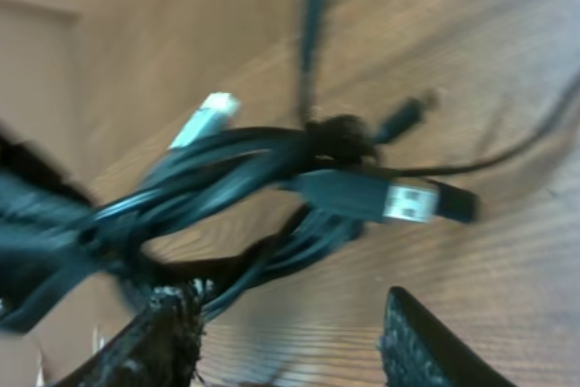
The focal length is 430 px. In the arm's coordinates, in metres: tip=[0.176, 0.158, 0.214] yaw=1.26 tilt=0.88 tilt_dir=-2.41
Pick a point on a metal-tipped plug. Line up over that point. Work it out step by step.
Metal-tipped plug: at (426, 202)
Going straight down, the gripper lands at: (576, 201)
Error right in the picture ≈ 0.002 m
Error up in the picture ≈ 0.017 m
Picture right, in the arm's axes = (cos(yaw), sin(yaw)) = (cos(1.26), sin(1.26)) = (0.306, 0.952)
Picture up, in the arm's axes = (-sin(yaw), cos(yaw)) = (-0.952, 0.306)
Move = error right · picture right + error up · picture up = 0.002 · (0.306, 0.952) + 0.017 · (-0.952, 0.306) = (-0.016, 0.007) m
Target = tip + move = (0.176, 0.158) + (-0.016, 0.007) = (0.160, 0.165) m
Distance to move = √((-0.016)² + 0.007²) = 0.017 m
Lined up already (within 0.02 m)? 0.017 < 0.02, so yes
